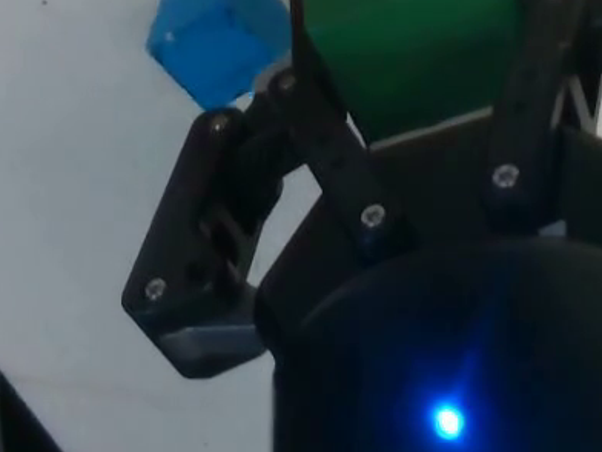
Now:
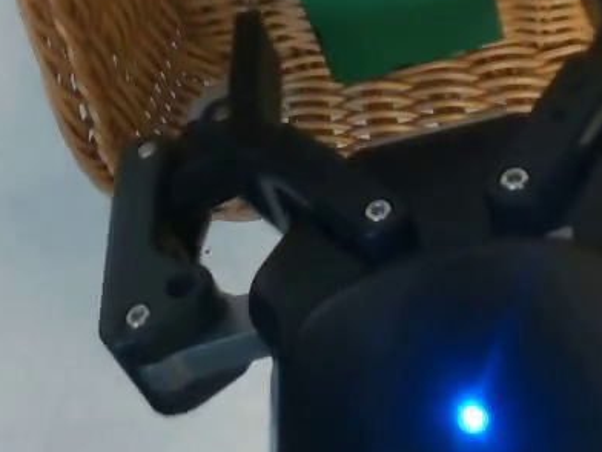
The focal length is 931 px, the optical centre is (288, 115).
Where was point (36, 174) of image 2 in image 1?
out of view
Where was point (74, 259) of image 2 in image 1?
out of view
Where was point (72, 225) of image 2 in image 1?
out of view
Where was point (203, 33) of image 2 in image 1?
out of view
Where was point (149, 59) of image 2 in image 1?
out of view
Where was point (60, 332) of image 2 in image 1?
out of view
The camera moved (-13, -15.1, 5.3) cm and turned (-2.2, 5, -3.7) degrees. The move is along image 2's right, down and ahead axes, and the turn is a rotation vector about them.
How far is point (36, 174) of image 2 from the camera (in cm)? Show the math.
In image 1: out of view, so can't triangulate
Depth ≈ 39.7 cm
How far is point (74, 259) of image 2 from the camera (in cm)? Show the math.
In image 1: out of view, so can't triangulate
Depth ≈ 43.3 cm
